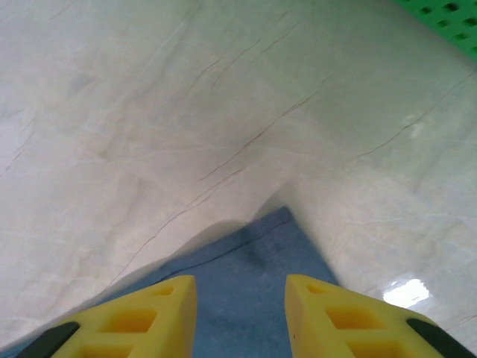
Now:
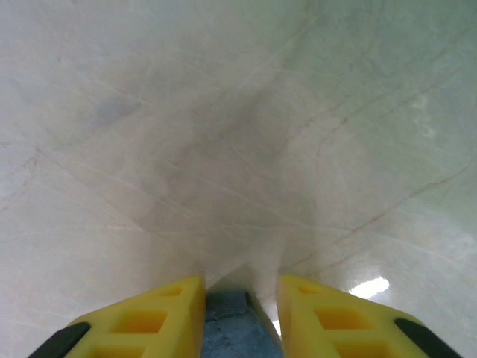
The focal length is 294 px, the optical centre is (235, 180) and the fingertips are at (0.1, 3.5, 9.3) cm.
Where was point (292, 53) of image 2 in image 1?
[185, 29]
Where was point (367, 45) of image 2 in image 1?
[232, 16]
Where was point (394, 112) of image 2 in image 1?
[259, 58]
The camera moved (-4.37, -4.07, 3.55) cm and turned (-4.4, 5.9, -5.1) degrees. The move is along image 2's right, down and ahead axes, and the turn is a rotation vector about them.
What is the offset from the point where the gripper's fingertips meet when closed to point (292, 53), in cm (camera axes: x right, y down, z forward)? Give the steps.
Same point in image 1: (185, 29)
Lens distortion: small
With the camera's turn undone = (185, 29) rotated by (4.4, -5.9, 5.1) degrees = (166, -10)
Disparity in x = 166 − 292 = -126 px
Pixels from centre = 166 − 235 = -69 px
Depth = (focal length × move right − pixels from centre × move ahead) / disparity = (294 × (-4.37) − (-69) × 3.55) / (-126) = (-1284.78 − (-244.95)) / (-126) = -1039.83 / (-126) = 8.3 cm
Right of the camera = (x − centre x) × depth / focal length = (292 − 235) × 8.3 / 294 = 1.6 cm
Down from the camera = (y − centre y) × depth / focal length = (53 − 180) × 8.3 / 294 = -3.6 cm
From the fingertips = (right, down, depth) − fingertips = (1.6, -3.6, 8.3) − (0.1, 3.5, 9.3) = (1.5, -7.1, -1.0) cm
Would the fingertips close on that exact spot? no
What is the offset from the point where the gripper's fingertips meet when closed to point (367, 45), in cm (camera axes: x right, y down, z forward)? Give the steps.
Same point in image 1: (232, 16)
Lens distortion: small
With the camera's turn undone = (232, 16) rotated by (4.4, -5.9, 5.1) degrees = (217, -17)
Disparity in x = 217 − 367 = -150 px
Pixels from centre = 217 − 235 = -18 px
Depth = (focal length × move right − pixels from centre × move ahead) / disparity = (294 × (-4.37) − (-18) × 3.55) / (-150) = (-1284.78 − (-63.9)) / (-150) = -1220.88 / (-150) = 8.1 cm
Right of the camera = (x − centre x) × depth / focal length = (367 − 235) × 8.1 / 294 = 3.6 cm
Down from the camera = (y − centre y) × depth / focal length = (45 − 180) × 8.1 / 294 = -3.7 cm
From the fingertips = (right, down, depth) − fingertips = (3.6, -3.7, 8.1) − (0.1, 3.5, 9.3) = (3.5, -7.2, -1.2) cm
Would the fingertips close on that exact spot? no
